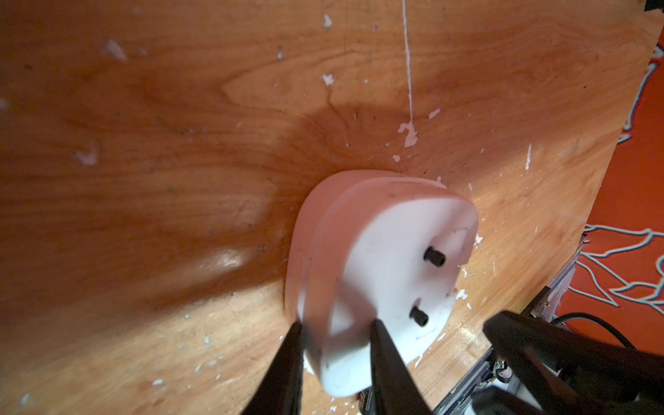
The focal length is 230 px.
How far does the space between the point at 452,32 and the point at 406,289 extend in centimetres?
12.2

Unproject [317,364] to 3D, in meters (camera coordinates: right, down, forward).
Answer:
(-0.007, 0.058, 0.087)

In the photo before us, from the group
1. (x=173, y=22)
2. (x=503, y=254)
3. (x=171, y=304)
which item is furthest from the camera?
(x=503, y=254)

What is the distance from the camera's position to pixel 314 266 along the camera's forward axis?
88 mm

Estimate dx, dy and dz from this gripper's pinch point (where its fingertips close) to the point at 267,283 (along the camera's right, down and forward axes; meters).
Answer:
(-0.031, -0.015, 0.010)

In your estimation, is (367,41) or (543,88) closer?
(367,41)

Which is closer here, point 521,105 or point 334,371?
point 334,371

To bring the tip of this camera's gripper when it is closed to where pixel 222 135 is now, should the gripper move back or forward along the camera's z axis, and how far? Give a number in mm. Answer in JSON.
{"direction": "back", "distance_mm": 18}

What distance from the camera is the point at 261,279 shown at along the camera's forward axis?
0.103 metres

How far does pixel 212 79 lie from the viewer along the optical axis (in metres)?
0.072

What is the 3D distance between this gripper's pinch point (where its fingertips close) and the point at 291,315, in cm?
2.3

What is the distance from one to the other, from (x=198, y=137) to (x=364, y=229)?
6.0 centimetres

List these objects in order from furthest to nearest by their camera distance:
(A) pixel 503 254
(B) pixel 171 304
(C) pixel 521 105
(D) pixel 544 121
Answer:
(A) pixel 503 254 → (D) pixel 544 121 → (C) pixel 521 105 → (B) pixel 171 304

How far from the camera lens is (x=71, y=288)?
0.226 feet

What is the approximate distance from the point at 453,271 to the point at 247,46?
0.134 metres

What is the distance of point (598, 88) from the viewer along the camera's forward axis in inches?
10.37

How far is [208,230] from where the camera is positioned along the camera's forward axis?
0.085 metres

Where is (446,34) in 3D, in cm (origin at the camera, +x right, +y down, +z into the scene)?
(5.6, -7.9, 11.7)

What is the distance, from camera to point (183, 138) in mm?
72

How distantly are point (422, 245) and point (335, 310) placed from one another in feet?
0.150

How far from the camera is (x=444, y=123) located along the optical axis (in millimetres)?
138

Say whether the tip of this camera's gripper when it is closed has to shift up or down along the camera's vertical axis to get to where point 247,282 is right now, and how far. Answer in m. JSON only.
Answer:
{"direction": "up", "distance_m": 0.018}

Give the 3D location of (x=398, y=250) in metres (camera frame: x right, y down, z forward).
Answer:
(0.025, 0.018, 0.092)

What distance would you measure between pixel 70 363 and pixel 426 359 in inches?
10.32

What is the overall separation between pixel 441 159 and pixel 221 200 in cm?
12.7

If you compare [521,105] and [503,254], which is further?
[503,254]

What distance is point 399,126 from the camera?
0.390 ft
